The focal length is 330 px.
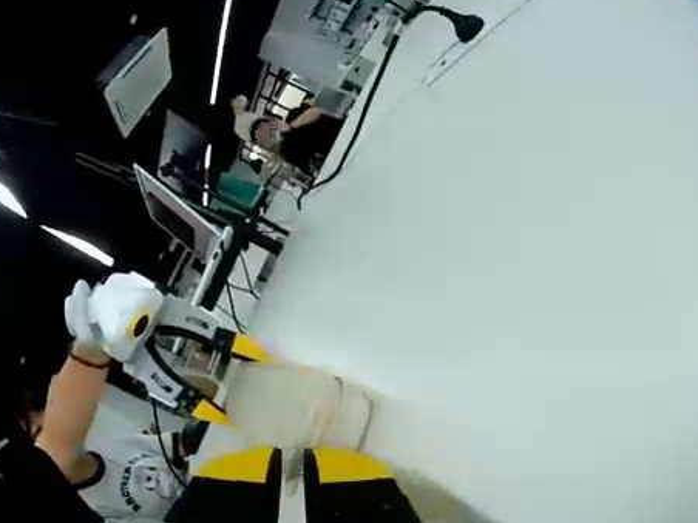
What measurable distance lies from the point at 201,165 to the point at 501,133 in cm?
193.1

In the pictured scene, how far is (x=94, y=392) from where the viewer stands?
294 mm

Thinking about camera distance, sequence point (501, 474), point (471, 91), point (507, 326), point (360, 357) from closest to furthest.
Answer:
point (501, 474)
point (507, 326)
point (360, 357)
point (471, 91)

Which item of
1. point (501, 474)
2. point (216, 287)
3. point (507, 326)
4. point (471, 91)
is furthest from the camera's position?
point (216, 287)

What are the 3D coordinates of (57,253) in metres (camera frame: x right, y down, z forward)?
(-3.132, -0.201, 2.501)

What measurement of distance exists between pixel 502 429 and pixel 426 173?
0.177 metres

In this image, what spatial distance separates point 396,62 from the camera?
59.6 cm

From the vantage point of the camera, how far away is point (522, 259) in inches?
4.19

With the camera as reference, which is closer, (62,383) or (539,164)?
(539,164)

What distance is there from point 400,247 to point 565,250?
117 mm

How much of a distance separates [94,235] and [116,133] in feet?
4.384

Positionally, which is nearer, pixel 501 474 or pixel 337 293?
pixel 501 474

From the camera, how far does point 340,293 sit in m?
0.251

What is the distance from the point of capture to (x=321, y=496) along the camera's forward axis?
68 mm

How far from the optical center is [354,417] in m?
0.129

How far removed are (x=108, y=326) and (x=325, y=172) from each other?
0.566 metres

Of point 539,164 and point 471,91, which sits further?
point 471,91

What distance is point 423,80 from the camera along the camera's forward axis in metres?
0.344

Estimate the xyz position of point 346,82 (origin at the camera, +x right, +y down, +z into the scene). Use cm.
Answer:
(4.7, -193.4, 313.3)

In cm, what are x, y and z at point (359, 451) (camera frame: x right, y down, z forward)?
(0.7, 8.3, 12.7)

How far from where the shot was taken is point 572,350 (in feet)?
0.237

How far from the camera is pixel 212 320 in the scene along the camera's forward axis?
1.011ft

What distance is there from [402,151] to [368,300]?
15.6 centimetres
